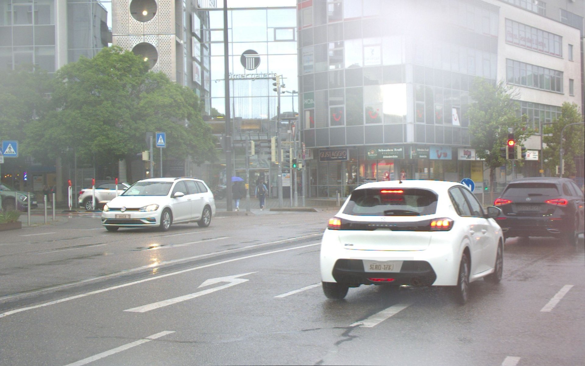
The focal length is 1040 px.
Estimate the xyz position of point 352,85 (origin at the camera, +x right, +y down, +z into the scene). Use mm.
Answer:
(4664, -6965, 77909)

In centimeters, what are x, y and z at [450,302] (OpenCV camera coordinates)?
(177, 135, 1151)

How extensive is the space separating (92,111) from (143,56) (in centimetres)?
537

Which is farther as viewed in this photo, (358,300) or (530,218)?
(530,218)

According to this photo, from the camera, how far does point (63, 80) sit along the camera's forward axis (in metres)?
72.3

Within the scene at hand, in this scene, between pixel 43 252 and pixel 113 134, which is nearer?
pixel 43 252

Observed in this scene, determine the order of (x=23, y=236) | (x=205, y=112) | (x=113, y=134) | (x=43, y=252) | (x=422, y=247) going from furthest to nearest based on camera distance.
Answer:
1. (x=205, y=112)
2. (x=113, y=134)
3. (x=23, y=236)
4. (x=43, y=252)
5. (x=422, y=247)

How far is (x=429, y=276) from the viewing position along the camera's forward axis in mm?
11480

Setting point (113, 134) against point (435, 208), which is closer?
point (435, 208)

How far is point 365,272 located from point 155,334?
272 cm

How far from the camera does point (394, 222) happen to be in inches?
458

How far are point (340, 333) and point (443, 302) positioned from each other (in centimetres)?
198

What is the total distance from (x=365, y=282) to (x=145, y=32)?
67.1 m

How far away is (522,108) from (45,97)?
35324 millimetres

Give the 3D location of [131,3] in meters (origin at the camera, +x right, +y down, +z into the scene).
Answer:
(-11.69, -12.80, 76.66)

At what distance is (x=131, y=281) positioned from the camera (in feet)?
50.1

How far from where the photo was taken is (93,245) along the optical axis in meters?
22.1

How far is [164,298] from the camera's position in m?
13.0

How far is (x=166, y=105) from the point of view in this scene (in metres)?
68.5

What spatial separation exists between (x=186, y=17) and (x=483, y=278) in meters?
68.2

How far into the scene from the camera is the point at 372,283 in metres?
11.6

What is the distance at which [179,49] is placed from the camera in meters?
76.5

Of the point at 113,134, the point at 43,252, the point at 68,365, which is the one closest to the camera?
the point at 68,365
